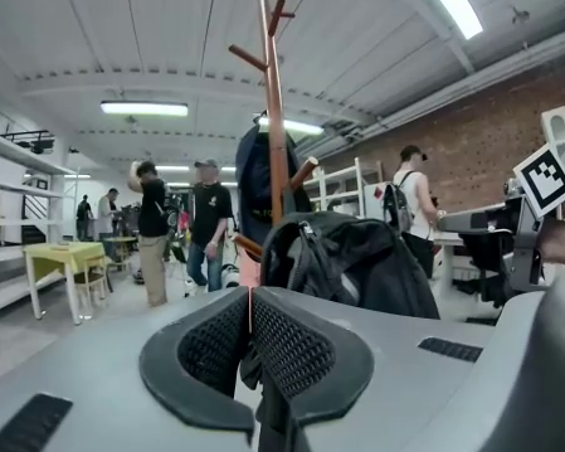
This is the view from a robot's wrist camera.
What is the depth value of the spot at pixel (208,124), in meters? Roughly 3.151 m.
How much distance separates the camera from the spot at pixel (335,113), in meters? Somewhere near 2.873 m.
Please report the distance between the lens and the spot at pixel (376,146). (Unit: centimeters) Around 361.6 cm.
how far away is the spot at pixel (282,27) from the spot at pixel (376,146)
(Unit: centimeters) 303.9 cm
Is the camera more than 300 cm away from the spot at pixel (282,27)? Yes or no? no
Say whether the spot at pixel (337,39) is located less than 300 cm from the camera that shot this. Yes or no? yes
